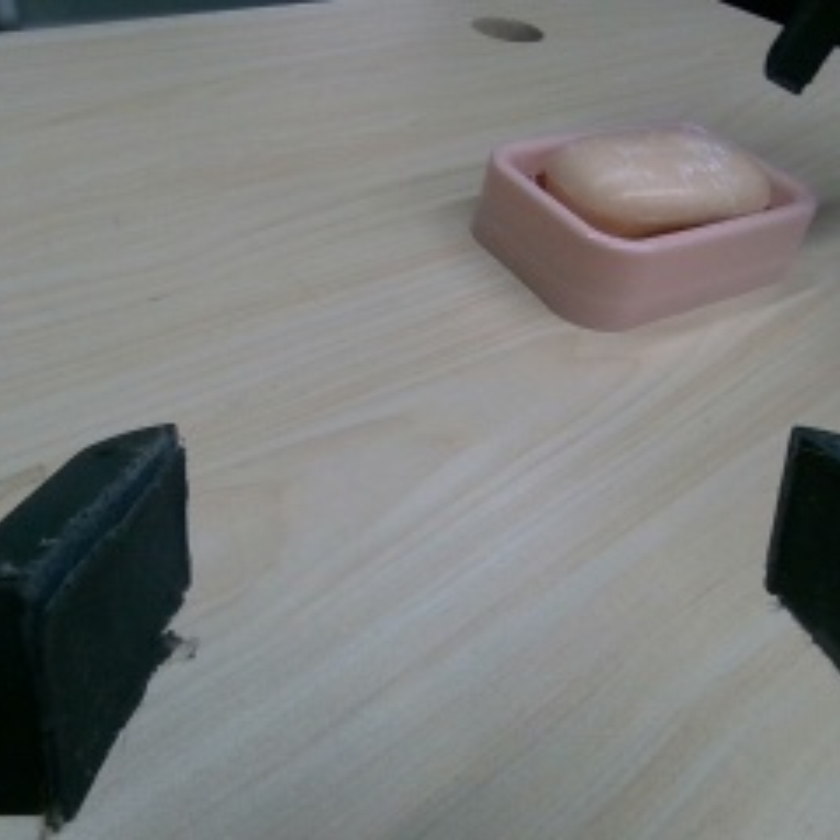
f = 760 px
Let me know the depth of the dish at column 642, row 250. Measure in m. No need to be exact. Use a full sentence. Relative to the camera, the dish at column 642, row 250 sits at a depth of 0.26 m.
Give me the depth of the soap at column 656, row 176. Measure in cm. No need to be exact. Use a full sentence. From the viewpoint of this photo, the soap at column 656, row 176 is 27 cm away.
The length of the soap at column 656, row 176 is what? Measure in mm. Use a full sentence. Judging from the image, the soap at column 656, row 176 is about 83 mm long.
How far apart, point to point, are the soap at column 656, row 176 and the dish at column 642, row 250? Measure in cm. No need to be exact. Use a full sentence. The distance separating the soap at column 656, row 176 and the dish at column 642, row 250 is roughly 4 cm.
